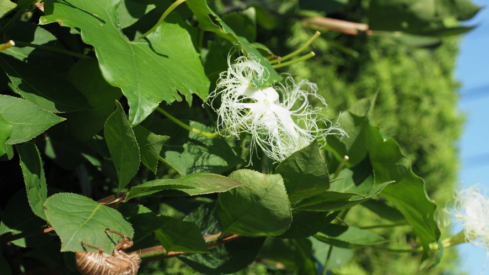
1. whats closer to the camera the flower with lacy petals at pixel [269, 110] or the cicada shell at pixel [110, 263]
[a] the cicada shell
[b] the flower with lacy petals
[a] the cicada shell
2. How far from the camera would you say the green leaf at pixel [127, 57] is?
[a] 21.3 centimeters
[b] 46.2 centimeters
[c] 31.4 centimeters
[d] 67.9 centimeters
[c] 31.4 centimeters
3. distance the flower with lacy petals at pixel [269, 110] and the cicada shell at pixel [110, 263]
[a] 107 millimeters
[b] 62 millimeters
[a] 107 millimeters
